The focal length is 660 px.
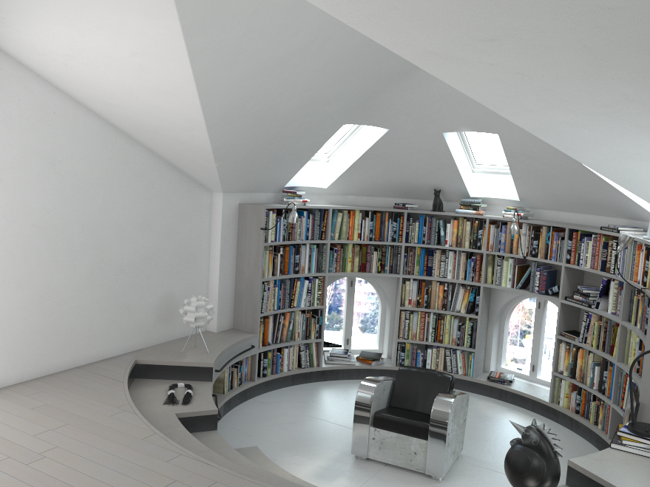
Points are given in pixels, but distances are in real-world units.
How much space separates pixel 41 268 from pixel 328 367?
3.65 m

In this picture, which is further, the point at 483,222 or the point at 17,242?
the point at 483,222

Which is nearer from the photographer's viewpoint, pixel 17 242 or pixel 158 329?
pixel 17 242

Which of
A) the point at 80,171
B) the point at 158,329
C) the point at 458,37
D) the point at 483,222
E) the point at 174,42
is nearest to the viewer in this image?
the point at 458,37

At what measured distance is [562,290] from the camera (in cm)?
681

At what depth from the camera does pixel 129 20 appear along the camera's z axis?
3723 mm

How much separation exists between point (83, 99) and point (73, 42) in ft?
3.36

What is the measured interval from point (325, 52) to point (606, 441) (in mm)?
4362

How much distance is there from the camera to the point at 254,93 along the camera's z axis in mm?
4849

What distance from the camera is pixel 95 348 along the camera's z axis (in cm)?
571

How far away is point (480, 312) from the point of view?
296 inches

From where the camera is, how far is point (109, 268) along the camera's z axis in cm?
572

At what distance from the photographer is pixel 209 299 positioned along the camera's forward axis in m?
6.92

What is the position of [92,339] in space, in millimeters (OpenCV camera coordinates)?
(-2013, 830, 5658)

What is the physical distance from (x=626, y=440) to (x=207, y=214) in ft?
14.1

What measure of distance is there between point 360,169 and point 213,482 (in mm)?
4331

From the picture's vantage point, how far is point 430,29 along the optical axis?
120 inches

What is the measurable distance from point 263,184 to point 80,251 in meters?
2.21

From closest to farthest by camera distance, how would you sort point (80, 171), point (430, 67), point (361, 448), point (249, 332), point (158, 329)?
point (430, 67)
point (80, 171)
point (361, 448)
point (158, 329)
point (249, 332)

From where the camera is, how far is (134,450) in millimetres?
4078

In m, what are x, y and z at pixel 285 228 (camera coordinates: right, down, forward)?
(-0.43, -0.16, 7.17)

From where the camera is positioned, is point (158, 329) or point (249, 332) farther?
point (249, 332)

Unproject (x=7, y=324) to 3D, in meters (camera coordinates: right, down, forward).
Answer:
(-2.40, 0.62, 4.94)
